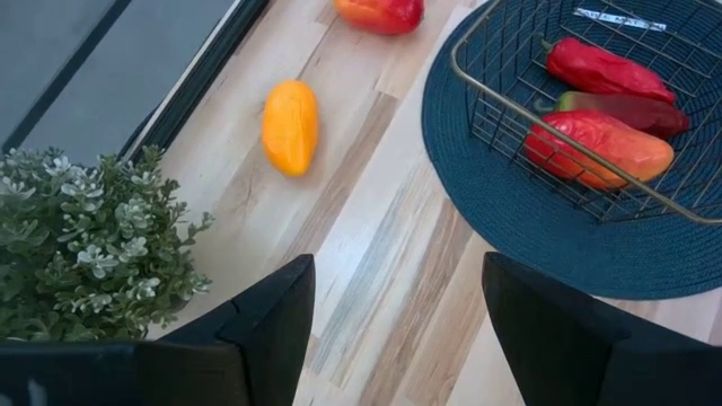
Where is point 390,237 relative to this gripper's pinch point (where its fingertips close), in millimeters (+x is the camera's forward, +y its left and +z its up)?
(270, -17, -13)

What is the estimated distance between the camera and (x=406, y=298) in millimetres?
362

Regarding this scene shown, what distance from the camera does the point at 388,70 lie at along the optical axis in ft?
1.428

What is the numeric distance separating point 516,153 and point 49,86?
203.0 centimetres

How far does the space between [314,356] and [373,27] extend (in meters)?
0.372

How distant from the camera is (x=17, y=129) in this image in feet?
5.078

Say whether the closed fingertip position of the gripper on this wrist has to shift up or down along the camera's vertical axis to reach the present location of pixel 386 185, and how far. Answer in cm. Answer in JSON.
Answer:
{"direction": "up", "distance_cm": 4.2}

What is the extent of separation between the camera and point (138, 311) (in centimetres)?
23.7

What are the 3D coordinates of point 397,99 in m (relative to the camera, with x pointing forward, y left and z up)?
(0.423, -0.038, 0.124)

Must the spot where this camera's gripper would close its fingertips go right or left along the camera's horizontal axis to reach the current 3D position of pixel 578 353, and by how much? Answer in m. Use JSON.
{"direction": "right", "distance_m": 0.028}

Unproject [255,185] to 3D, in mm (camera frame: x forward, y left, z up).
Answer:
(412, 123, 24)

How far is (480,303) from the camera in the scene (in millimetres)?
352

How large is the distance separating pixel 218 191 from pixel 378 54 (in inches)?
9.83

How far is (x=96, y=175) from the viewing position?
242 mm

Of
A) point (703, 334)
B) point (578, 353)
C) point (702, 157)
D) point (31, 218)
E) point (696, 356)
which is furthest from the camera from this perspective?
point (702, 157)

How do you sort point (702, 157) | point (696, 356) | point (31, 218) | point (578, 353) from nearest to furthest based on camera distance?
1. point (696, 356)
2. point (578, 353)
3. point (31, 218)
4. point (702, 157)

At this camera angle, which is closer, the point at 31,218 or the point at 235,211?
the point at 31,218

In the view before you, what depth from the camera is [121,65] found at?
5.171ft

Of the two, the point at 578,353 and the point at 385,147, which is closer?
the point at 578,353

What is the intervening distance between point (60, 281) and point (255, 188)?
214 mm

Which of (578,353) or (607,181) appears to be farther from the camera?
(607,181)

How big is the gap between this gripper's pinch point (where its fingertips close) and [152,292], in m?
0.195

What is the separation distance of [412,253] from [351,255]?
6.3 cm

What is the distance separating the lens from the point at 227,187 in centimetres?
41.5

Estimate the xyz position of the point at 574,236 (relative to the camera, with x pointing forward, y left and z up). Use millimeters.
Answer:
(357, -207, -29)

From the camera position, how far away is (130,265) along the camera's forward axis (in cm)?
23.2

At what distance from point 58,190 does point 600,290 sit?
17.17 inches
